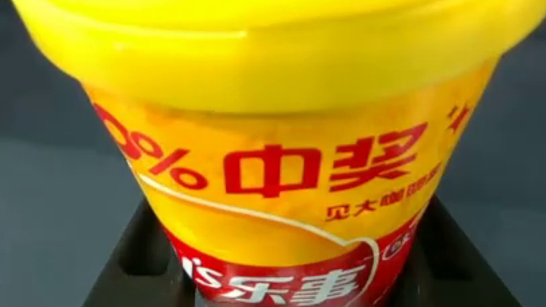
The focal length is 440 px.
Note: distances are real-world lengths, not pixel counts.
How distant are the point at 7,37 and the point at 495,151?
0.422 meters

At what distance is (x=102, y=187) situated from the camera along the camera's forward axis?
0.293m

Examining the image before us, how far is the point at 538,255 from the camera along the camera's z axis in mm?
254

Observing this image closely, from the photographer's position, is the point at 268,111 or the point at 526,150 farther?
the point at 526,150

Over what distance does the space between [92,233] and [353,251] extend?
23.9cm

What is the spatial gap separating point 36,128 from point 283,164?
13.01 inches

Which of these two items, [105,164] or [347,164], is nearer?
[347,164]

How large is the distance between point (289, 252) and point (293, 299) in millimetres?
17

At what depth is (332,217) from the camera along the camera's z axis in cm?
6.3

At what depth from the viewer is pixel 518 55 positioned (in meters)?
0.350

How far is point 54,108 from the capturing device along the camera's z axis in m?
0.341

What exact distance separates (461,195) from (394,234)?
0.742ft

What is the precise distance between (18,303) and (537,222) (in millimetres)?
303

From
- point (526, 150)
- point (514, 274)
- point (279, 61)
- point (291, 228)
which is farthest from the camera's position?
point (526, 150)

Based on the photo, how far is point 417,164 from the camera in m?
0.060

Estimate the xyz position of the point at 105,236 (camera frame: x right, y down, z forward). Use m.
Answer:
(-0.104, 0.052, 0.271)

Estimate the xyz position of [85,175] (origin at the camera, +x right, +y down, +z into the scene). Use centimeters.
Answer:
(-12.9, 1.6, 30.0)

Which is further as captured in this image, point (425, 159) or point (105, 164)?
point (105, 164)

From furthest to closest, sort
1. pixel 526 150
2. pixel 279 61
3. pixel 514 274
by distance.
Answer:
pixel 526 150
pixel 514 274
pixel 279 61

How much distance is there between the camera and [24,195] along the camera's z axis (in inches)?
11.47

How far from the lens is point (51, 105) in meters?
0.343

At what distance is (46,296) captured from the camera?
0.812 feet

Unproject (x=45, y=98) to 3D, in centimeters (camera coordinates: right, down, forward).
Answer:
(-18.4, -4.4, 34.8)
